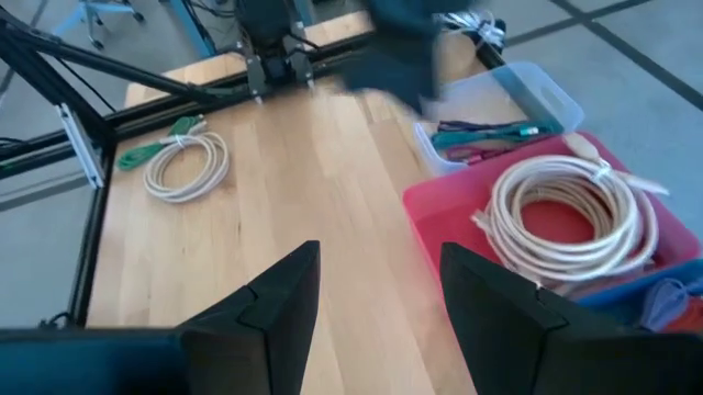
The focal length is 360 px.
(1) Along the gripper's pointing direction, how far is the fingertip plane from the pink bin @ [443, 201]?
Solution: approx. 34.8 cm
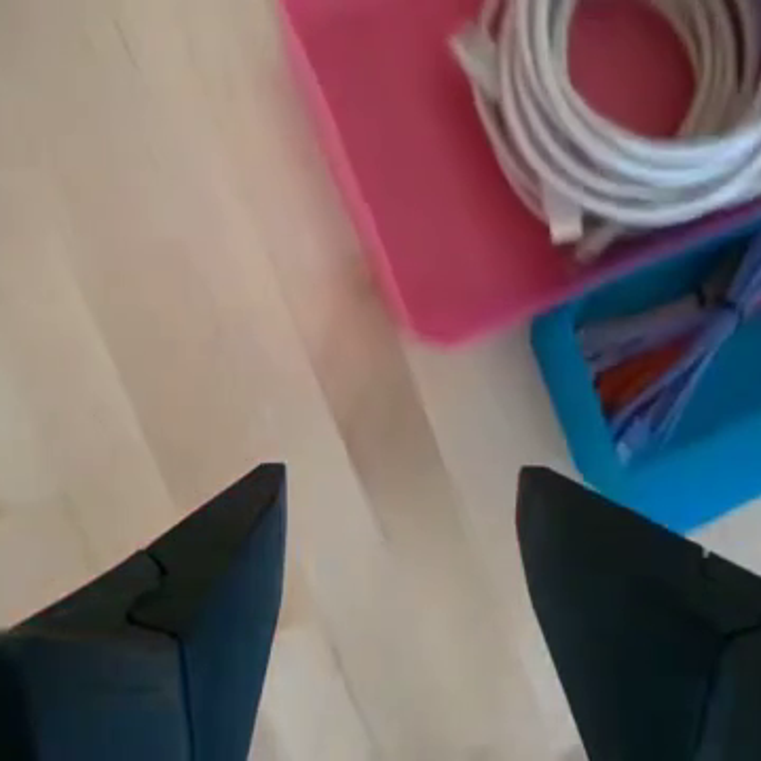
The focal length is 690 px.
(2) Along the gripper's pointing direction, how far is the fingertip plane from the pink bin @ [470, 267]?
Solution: approx. 27.1 cm
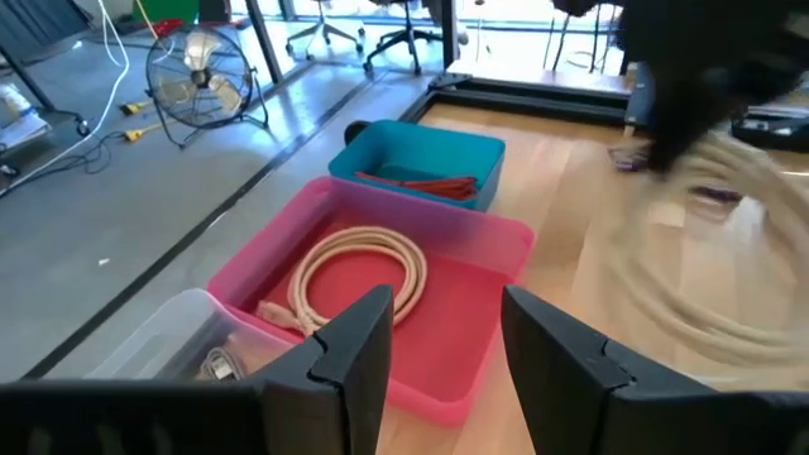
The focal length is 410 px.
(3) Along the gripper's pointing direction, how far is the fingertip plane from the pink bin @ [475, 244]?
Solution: approx. 30.6 cm
